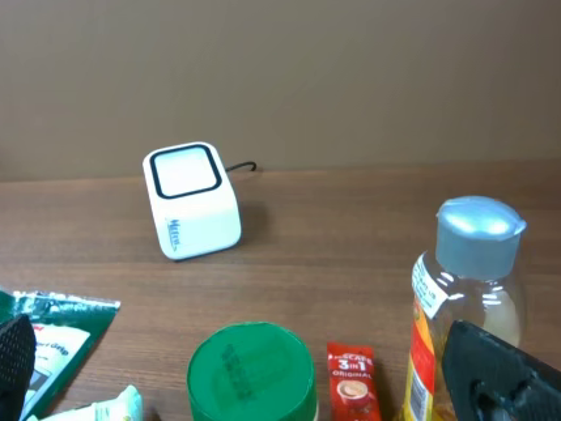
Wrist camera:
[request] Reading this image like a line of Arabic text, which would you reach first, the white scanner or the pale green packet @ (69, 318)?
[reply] The white scanner.
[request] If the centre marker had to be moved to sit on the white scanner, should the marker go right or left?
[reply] Left.
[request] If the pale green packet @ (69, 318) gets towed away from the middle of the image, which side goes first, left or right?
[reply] Left.
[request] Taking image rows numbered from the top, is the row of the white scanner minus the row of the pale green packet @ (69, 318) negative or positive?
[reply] Negative.
